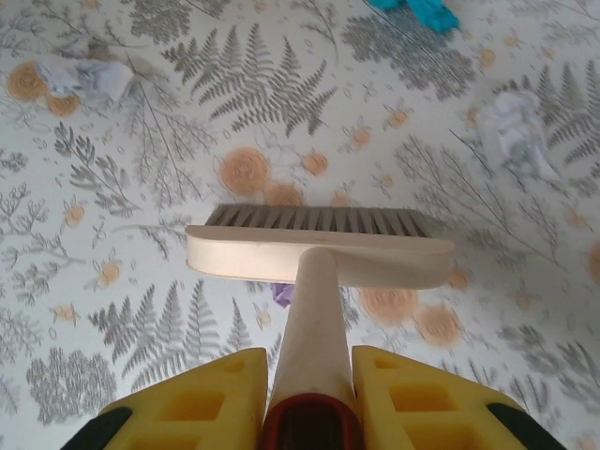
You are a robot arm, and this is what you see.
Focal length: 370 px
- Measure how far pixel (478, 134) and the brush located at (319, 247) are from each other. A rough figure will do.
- 19 centimetres
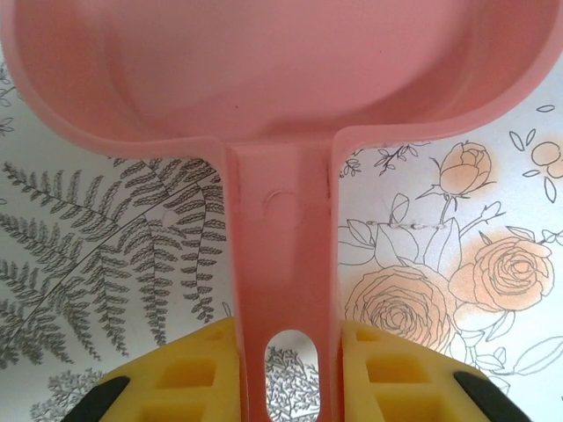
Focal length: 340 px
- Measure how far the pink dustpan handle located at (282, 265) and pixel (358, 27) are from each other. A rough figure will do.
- 8 centimetres
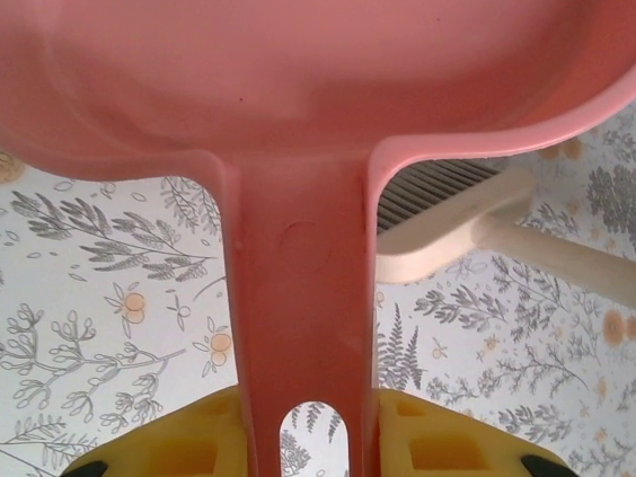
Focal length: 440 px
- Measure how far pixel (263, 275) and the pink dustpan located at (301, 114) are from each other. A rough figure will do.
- 5 centimetres
